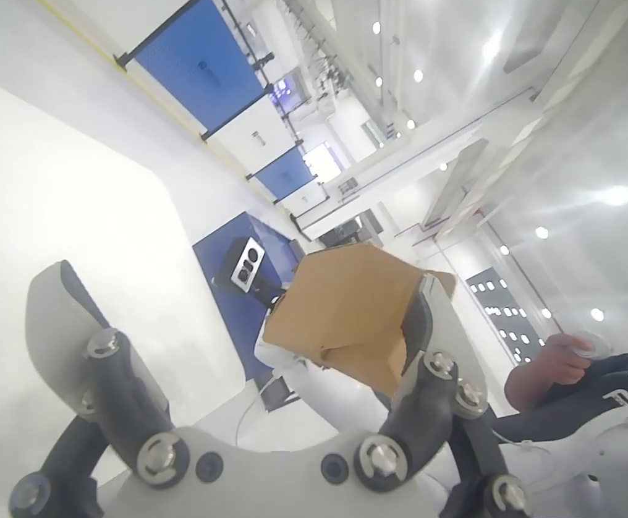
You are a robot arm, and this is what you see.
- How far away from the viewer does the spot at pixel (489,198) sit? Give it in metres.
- ~7.27 m
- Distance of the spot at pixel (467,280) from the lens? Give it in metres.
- ~7.53 m
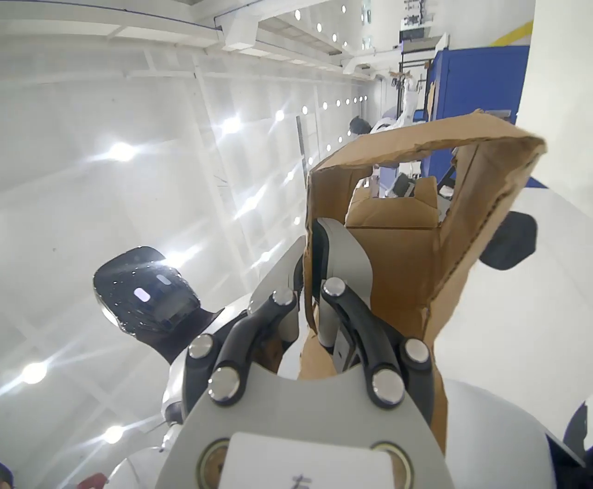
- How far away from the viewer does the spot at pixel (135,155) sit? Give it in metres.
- ~2.86 m
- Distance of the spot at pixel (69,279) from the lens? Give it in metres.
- ~2.38 m
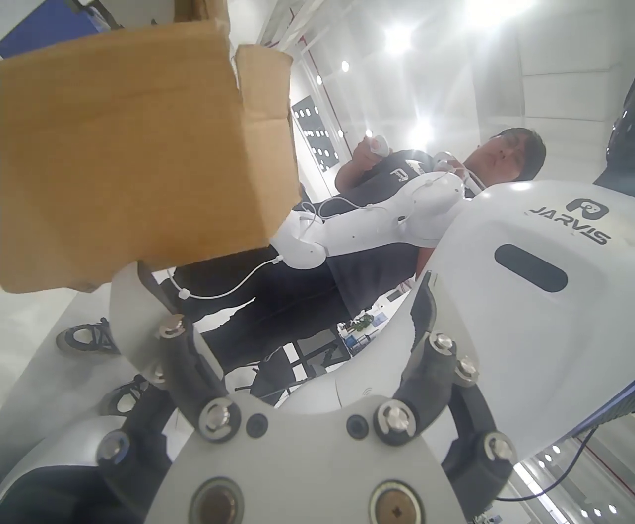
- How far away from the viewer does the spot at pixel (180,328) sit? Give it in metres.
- ~0.08 m
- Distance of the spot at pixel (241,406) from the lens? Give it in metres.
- ~0.06 m
